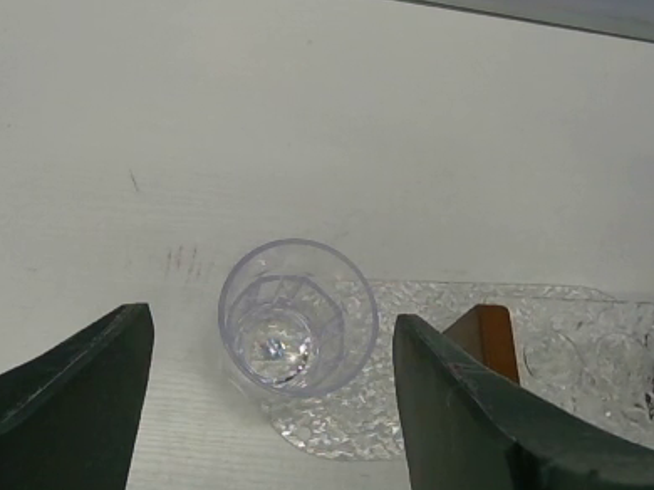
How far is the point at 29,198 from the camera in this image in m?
0.42

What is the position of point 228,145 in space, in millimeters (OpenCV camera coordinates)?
(-70, -71, 466)

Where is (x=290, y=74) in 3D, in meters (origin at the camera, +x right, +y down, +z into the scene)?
(-0.028, -0.129, 0.499)

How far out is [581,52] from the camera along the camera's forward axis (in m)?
0.57

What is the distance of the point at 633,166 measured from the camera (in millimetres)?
542

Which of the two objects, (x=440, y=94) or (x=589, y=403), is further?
(x=440, y=94)

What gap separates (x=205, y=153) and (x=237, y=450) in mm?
201

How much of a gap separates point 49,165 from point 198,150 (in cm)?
10.0

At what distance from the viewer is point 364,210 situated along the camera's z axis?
47.3 centimetres

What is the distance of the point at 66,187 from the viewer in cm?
42.8

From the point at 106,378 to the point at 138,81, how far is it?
15.47 inches

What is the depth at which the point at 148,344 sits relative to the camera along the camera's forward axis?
0.15 metres

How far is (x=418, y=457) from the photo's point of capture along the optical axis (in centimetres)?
11.6

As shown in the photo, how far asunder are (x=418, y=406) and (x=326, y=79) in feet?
1.37

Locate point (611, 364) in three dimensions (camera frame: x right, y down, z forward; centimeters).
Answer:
(20.0, 8.5, 47.3)

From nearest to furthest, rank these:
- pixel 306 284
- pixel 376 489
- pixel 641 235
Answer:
pixel 376 489 → pixel 306 284 → pixel 641 235

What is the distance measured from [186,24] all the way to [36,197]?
175mm

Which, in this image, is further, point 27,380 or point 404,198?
point 404,198

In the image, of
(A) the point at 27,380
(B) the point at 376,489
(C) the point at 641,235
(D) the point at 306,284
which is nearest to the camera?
(A) the point at 27,380

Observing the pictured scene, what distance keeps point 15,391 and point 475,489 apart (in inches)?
2.51

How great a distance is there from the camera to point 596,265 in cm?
50.0

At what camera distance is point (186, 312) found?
41.8 cm

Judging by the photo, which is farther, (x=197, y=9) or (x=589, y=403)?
(x=197, y=9)
